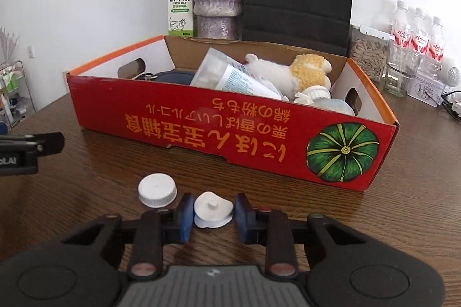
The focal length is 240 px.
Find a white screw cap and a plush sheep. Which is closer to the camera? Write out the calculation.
White screw cap: pixel (157, 189), depth: about 17.5 cm
Plush sheep: pixel (297, 70), depth: about 27.8 cm
Depths: 17.5 < 27.8
Closer to the camera: white screw cap
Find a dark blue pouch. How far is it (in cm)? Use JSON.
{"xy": [175, 76], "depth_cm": 29.3}
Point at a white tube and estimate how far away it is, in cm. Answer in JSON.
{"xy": [239, 79], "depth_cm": 19.4}
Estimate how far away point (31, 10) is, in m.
0.922
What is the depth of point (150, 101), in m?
0.203
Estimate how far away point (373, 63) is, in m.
0.452
